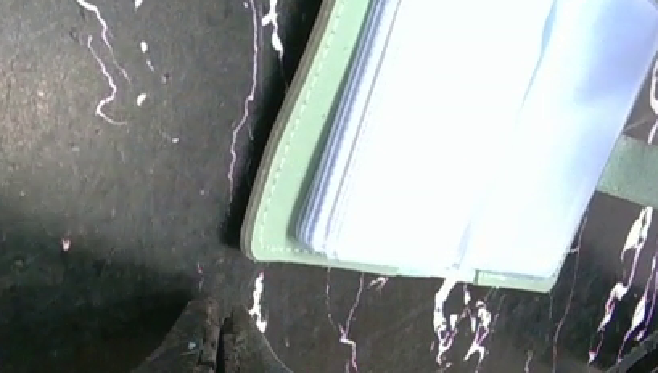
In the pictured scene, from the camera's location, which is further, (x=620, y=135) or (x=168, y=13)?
(x=620, y=135)

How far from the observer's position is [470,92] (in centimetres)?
18.2

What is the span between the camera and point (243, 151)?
0.474ft

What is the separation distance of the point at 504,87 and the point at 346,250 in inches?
2.62

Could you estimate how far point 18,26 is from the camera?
0.103 meters

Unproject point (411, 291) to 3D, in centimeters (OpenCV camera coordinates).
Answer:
(2.3, 3.1, 20.8)

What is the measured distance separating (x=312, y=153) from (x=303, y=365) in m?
0.062

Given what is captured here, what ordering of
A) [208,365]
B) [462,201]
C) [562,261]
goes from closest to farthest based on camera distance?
1. [208,365]
2. [462,201]
3. [562,261]

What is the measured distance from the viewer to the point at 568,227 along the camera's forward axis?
25.2 cm

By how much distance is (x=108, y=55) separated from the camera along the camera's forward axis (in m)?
0.116

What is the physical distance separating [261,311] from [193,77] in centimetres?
6.1

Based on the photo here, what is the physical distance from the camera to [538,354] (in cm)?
29.1

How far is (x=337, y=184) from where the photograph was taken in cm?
15.3

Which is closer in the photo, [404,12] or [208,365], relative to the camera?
[208,365]

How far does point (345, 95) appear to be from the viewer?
0.493 feet

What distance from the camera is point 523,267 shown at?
0.773ft

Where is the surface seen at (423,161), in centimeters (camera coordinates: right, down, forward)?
(2.2, -0.6, 17.5)

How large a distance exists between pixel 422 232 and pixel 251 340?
82 mm

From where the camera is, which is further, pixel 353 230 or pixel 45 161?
pixel 353 230

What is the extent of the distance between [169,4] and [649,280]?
12.21 inches

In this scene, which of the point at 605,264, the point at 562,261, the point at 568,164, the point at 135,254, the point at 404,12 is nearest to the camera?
the point at 135,254

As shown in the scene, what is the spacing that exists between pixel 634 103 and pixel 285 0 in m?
0.186

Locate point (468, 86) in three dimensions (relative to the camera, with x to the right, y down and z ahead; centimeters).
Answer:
(3.4, -2.5, 18.0)
